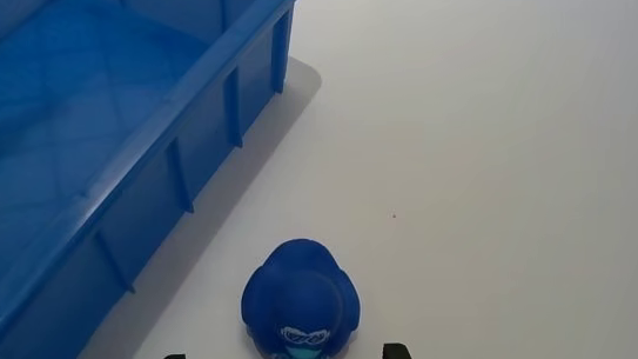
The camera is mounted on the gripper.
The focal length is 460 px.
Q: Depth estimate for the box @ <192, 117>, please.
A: ~0.175 m
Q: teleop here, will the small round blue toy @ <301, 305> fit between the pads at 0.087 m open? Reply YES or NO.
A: YES
